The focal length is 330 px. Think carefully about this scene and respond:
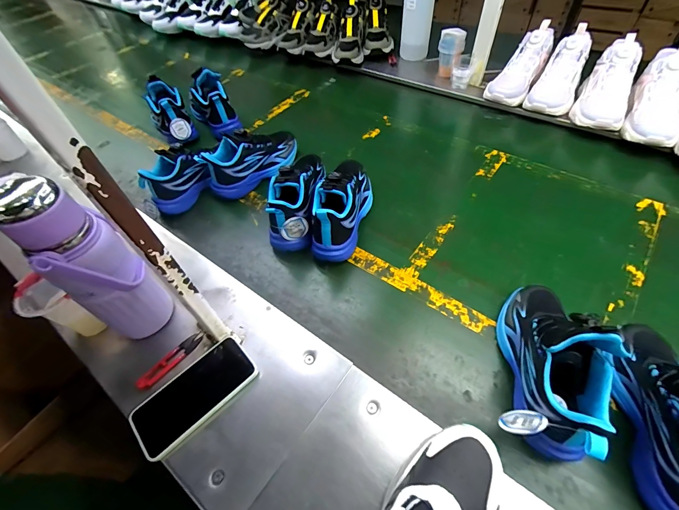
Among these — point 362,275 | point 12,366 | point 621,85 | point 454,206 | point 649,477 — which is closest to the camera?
point 649,477

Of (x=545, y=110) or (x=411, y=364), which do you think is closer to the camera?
(x=411, y=364)

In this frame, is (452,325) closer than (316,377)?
No

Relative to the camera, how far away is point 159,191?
669mm

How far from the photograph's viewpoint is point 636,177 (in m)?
0.793

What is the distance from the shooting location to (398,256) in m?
0.604

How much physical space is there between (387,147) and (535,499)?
0.720m

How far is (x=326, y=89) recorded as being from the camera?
1.074 metres

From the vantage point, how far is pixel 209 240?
66.8cm

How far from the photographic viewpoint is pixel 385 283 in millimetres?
569

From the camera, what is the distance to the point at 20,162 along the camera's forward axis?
0.899m

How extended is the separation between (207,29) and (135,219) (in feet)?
4.451

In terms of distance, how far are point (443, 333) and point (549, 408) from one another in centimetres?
16.7

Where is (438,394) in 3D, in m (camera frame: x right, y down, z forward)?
(0.137, 0.193, 0.454)

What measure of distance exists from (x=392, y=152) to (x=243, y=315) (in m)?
0.532

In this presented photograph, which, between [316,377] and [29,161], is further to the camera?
[29,161]

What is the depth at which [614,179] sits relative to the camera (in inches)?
32.29

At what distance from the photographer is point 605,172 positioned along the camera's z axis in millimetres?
825

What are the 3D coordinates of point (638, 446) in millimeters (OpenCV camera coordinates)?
(355, 227, 389)

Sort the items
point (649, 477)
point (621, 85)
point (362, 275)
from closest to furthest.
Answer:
point (649, 477) < point (362, 275) < point (621, 85)

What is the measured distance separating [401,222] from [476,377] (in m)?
0.310

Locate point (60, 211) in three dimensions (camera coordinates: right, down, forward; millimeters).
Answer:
(-291, -46, 342)

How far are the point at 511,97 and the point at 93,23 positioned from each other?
2367mm
